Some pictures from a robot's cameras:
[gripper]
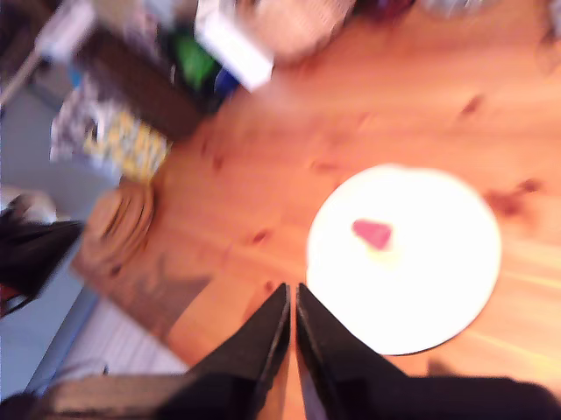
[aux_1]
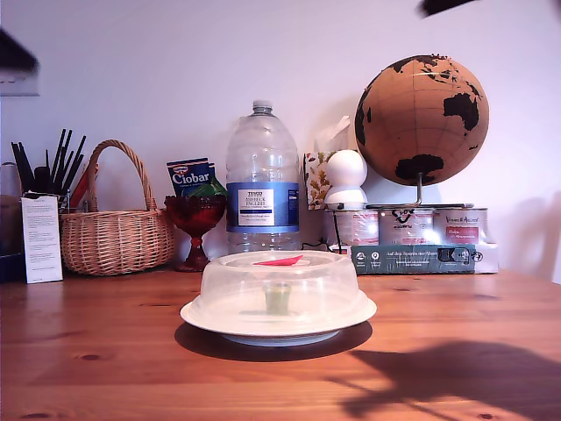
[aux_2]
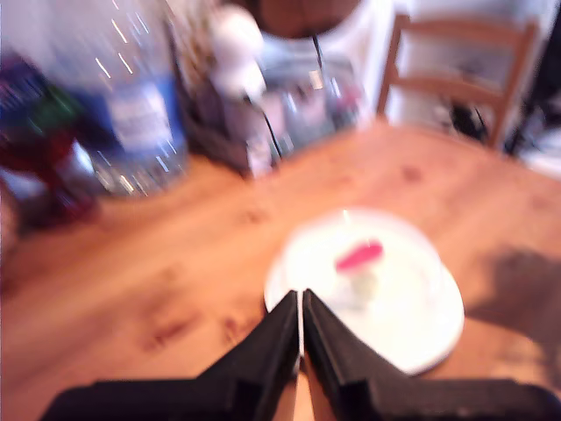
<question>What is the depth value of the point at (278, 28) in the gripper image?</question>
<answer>67.0 centimetres</answer>
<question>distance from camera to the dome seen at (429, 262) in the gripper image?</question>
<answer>40.0 centimetres</answer>
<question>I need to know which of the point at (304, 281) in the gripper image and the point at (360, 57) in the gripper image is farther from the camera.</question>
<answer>The point at (360, 57) in the gripper image</answer>
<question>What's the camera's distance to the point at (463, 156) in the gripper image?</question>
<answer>44.0 centimetres</answer>
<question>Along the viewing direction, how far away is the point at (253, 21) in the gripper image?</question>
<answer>67.4 centimetres</answer>
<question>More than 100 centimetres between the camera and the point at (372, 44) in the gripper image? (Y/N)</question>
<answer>N</answer>
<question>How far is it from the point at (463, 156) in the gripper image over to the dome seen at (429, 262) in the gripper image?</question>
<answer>13.0 centimetres</answer>
